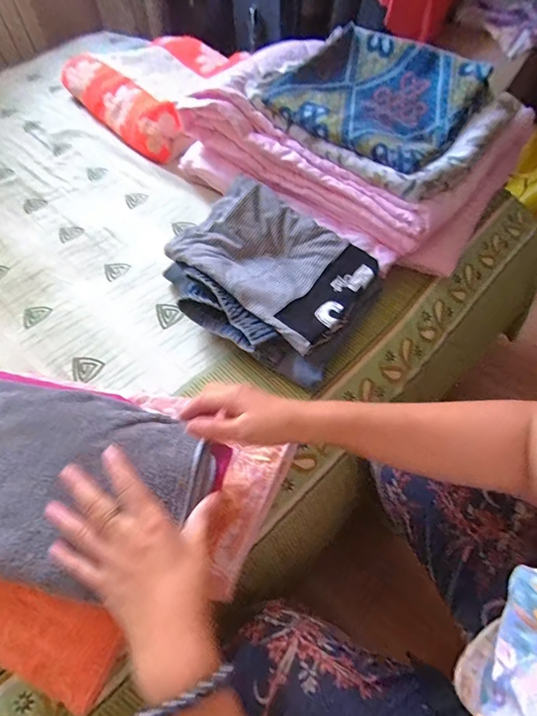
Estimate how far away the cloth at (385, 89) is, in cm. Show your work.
Endpoints: (266, 74), (451, 145)
Real size ≈ 32.8 cm
Size in pixels = √((451 − 266)² + (145 − 74)²) = 198 px
Focal length ≈ 390 px
Distance = focal length × real size ÷ size in pixels = 390 × 32.8 ÷ 198 = 64.6 cm
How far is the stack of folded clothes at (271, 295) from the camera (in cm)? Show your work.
Endpoints: (176, 234), (342, 345)
Real size ≈ 31.6 cm
Size in pixels = √((342 − 176)² + (345 − 234)²) = 200 px
Distance = focal length × real size ÷ size in pixels = 390 × 31.6 ÷ 200 = 61.6 cm
